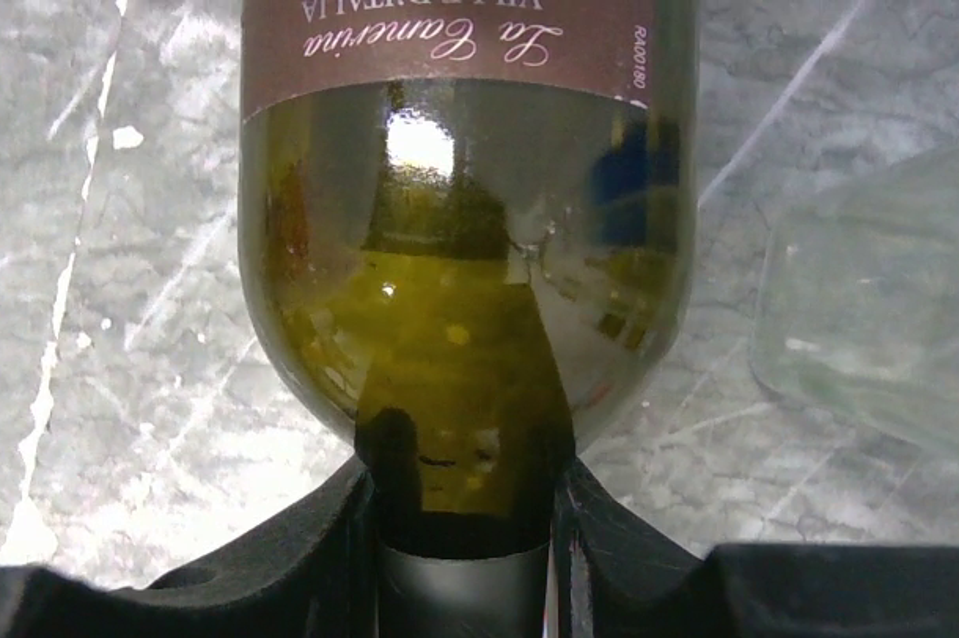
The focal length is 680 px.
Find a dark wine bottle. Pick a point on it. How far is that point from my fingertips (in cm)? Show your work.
Where the fingertips would meet: pixel (477, 460), depth ≈ 14.9 cm
Dark wine bottle: pixel (466, 223), depth ≈ 8.7 cm
Forward = object depth − fingertip depth = 8.7 − 14.9 = -6.2 cm
Right of the fingertips ≈ 0.1 cm
Down from the fingertips ≈ -3.8 cm
Total distance = √(forward² + right² + down²) = √((-6.2)² + 0.1² + (-3.8)²) = 7.3 cm
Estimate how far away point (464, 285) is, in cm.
9.1
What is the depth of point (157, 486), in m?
0.204
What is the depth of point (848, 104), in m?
0.185
